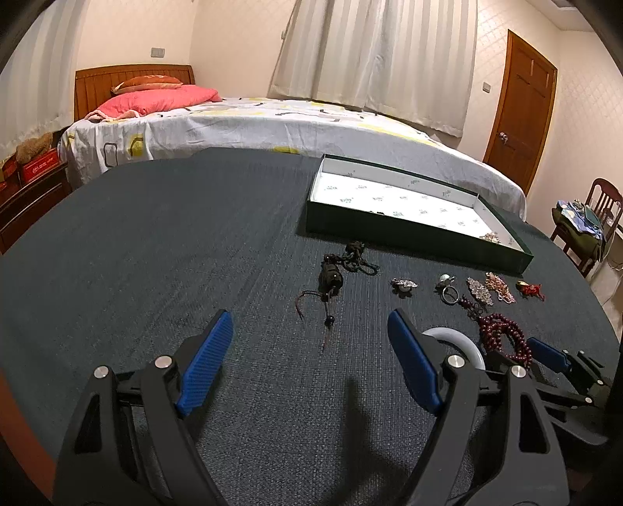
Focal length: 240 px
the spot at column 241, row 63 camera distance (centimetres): 155.1
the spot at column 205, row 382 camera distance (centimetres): 7.5
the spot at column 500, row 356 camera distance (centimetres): 12.6
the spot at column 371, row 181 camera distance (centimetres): 41.4
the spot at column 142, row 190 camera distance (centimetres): 30.0
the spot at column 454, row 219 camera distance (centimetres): 34.6
